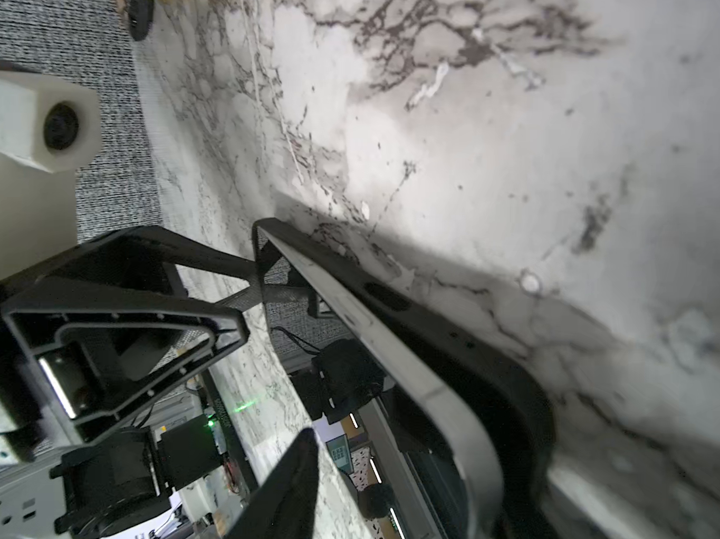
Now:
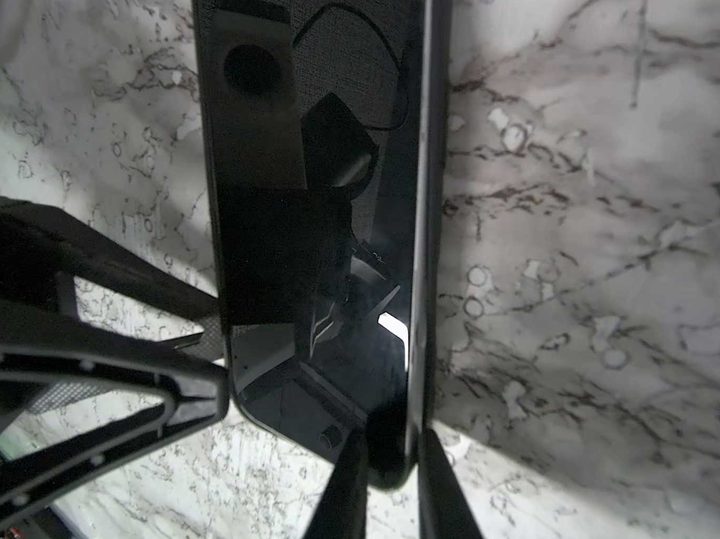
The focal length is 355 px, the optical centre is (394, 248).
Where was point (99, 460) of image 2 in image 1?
moved
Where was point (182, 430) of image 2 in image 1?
moved
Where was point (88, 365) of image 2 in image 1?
moved
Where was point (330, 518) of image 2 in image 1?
on the gripper
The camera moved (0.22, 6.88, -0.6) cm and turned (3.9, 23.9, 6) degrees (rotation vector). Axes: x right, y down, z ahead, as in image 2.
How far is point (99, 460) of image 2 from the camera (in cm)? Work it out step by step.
Same point in image 1: it moved, so can't triangulate
Depth by eye ~ 9.2 cm
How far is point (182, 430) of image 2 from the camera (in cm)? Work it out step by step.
Same point in image 1: it moved, so can't triangulate
Depth by eye ~ 9.7 cm
